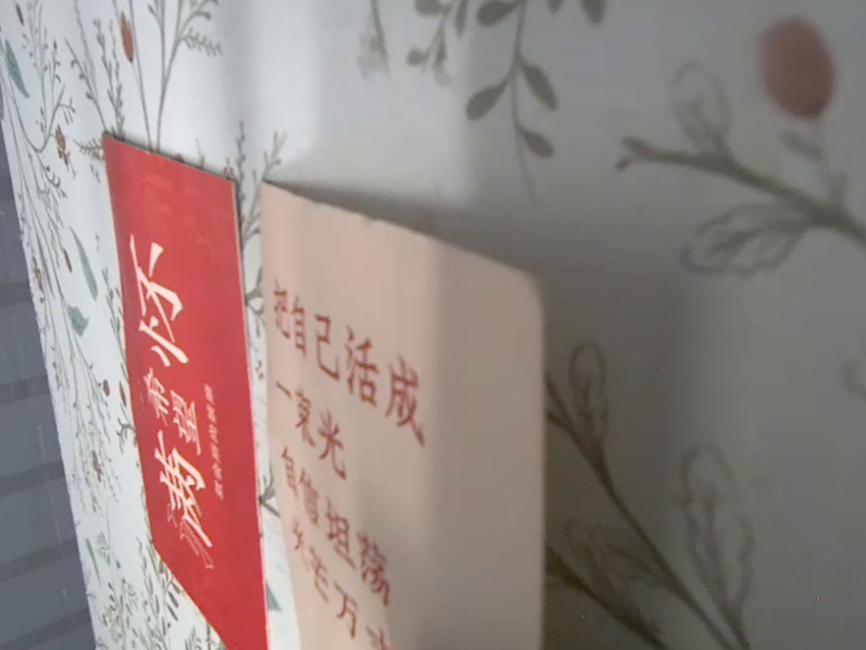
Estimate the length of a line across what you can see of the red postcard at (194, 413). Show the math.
Real size ≈ 14.0 cm
Edge pixels: (168, 159), (217, 634)
Size in pixels = √((217 - 168)² + (634 - 159)²) = 478 px
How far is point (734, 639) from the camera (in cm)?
7.0
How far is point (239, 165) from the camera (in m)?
0.137
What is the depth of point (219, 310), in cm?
15.7
